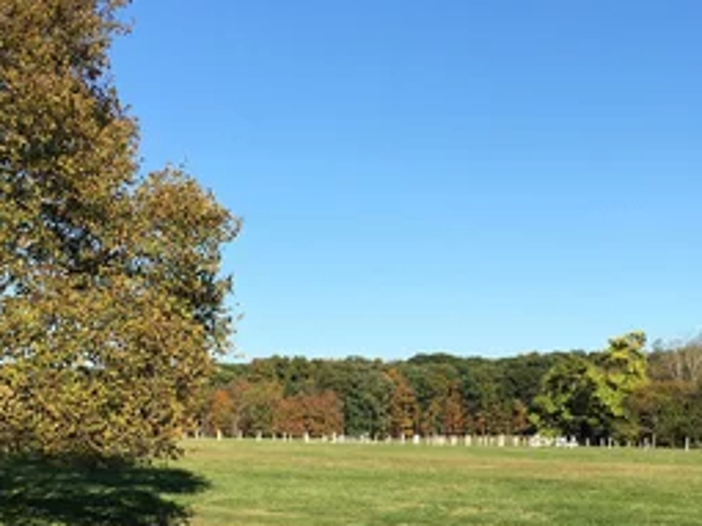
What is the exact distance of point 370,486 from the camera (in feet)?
152

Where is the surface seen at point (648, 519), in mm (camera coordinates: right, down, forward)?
(9711, 8356, 36199)

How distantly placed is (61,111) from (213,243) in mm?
4984

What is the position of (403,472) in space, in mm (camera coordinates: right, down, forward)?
(2478, 9906, 52988)

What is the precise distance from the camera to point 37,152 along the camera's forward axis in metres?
23.1

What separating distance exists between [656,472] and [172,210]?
3520cm

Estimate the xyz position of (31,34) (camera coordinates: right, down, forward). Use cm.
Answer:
(-629, -446, 2326)

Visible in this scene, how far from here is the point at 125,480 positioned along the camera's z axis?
42.3 m

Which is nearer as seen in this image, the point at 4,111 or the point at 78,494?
the point at 4,111

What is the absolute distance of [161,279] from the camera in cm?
2504

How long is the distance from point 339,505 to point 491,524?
6997mm

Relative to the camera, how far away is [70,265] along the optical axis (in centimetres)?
2390

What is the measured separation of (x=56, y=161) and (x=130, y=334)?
12.2 feet

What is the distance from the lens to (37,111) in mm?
22258

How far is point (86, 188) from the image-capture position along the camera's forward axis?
22.8m

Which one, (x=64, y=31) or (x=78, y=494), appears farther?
(x=78, y=494)

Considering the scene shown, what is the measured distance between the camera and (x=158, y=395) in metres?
23.0

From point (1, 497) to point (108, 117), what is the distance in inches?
536

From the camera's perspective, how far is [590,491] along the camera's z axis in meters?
44.5

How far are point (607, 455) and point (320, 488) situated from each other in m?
28.6
